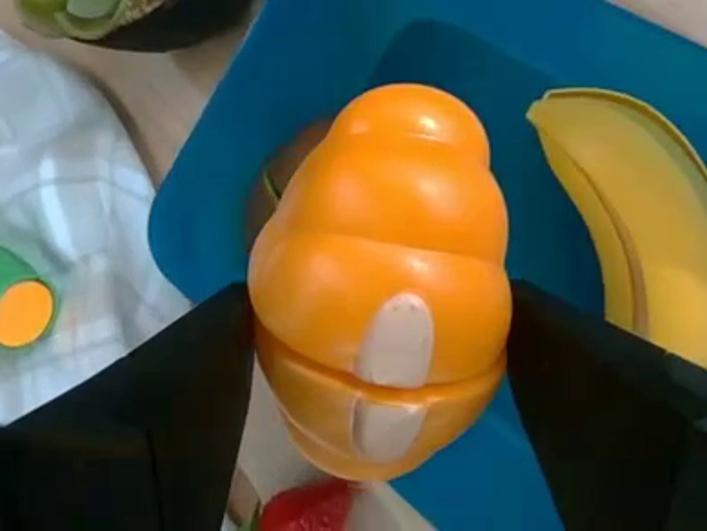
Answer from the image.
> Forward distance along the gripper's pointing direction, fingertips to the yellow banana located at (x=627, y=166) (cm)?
It's 6 centimetres.
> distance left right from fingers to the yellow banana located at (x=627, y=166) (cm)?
Maybe 7 centimetres right.
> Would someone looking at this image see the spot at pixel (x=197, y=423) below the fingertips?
Yes.
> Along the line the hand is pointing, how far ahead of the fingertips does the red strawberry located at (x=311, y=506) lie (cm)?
6 centimetres.
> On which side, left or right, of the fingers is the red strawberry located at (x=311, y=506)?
From what I can see, left.
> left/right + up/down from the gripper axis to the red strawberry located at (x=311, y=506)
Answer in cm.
Shift 2 centimetres left and 12 centimetres down.
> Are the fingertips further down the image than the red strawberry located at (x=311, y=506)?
No.
